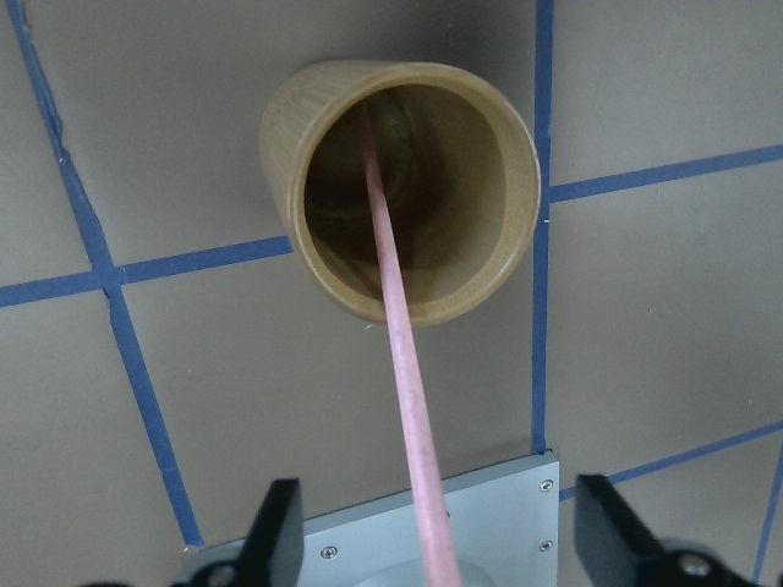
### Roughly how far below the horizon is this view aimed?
Roughly 62 degrees.

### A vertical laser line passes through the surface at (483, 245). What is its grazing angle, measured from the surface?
Roughly 4 degrees.

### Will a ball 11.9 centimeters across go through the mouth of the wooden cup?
No.

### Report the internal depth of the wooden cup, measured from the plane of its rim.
Roughly 11.7 centimeters.

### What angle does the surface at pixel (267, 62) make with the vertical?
Roughly 90 degrees.

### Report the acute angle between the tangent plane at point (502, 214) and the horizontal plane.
Roughly 79 degrees.

